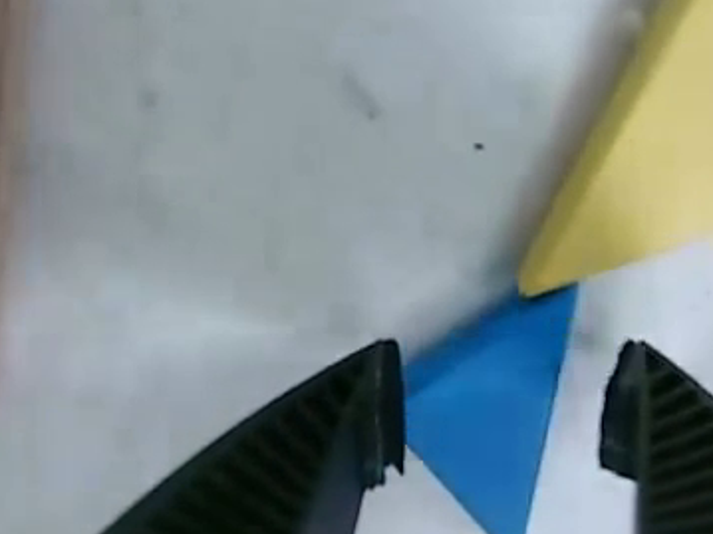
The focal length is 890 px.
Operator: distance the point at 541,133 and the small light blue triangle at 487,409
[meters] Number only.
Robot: 0.037
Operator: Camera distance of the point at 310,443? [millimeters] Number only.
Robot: 104
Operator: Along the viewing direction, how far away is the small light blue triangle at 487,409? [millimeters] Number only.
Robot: 119
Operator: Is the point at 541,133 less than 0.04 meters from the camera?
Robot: No.
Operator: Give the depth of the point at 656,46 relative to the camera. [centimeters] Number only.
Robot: 9.5
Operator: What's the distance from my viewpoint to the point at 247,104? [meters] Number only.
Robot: 0.111
